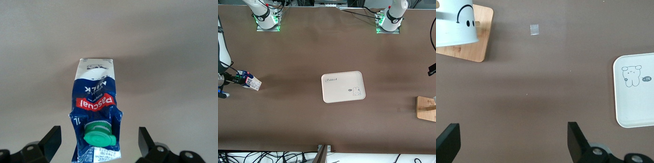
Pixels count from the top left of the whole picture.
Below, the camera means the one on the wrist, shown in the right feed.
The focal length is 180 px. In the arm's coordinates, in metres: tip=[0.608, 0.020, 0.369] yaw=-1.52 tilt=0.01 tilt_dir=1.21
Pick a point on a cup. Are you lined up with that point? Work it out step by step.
Cup: at (442, 13)
Where the gripper would land: (524, 68)
Error right in the image ≈ -0.101 m
Error up in the image ≈ 0.117 m
Image right, in the arm's axes = (cos(yaw), sin(yaw)) = (cos(-1.52), sin(-1.52)) = (0.051, -0.999)
Image up, in the arm's axes = (-sin(yaw), cos(yaw)) = (0.999, 0.051)
Move = error right × image right + error up × image up = -0.101 × (0.051, -0.999) + 0.117 × (0.999, 0.051) = (0.112, 0.107) m
New position = tip + move = (0.608, 0.020) + (0.112, 0.107) = (0.720, 0.127) m
Length of the move = √(0.112² + 0.107²) = 0.155 m
Lined up (within 0.02 m)? 0.155 ≥ 0.02, so no
